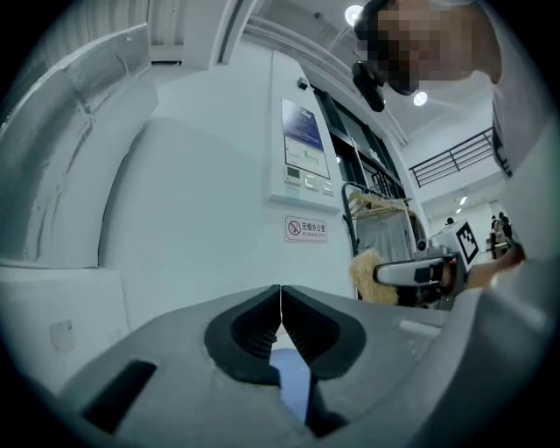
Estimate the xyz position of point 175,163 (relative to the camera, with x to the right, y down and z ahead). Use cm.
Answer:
(-39.8, -22.1, 40.1)

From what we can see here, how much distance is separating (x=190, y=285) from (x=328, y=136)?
4.028 ft

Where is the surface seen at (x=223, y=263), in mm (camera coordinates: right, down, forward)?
(-191, 143, 413)

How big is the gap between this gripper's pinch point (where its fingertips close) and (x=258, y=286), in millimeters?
392

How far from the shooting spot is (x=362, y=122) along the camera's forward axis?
117.17 inches

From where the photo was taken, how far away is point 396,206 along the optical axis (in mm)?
705

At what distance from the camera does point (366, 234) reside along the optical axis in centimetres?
95.8

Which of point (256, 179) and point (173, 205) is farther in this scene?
point (256, 179)

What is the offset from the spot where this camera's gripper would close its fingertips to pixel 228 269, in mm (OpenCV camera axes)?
(-183, 112, 306)

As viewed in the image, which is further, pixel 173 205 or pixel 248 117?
pixel 248 117

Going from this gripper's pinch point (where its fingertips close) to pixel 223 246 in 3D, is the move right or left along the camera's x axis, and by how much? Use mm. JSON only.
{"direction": "left", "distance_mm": 203}

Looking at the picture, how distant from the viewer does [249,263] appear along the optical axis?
1.495 feet

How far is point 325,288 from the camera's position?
56.8 cm

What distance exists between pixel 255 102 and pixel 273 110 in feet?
0.448

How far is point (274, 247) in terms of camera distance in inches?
20.30

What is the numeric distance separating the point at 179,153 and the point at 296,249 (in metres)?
0.624

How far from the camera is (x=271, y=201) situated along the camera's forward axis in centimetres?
56.2

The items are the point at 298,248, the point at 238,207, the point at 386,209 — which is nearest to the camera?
the point at 238,207

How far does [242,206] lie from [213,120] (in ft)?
1.572

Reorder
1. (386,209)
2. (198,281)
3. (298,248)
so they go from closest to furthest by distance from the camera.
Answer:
(198,281) → (298,248) → (386,209)

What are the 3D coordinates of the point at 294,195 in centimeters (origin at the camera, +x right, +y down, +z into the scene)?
(6.1, -11.3, 57.0)

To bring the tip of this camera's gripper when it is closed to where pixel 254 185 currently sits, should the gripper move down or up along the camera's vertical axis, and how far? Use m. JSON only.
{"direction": "up", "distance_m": 0.206}

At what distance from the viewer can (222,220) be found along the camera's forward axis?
446mm

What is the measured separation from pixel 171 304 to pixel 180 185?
0.398m

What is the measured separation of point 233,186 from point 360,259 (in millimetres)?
482

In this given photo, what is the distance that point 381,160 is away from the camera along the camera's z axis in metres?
2.750
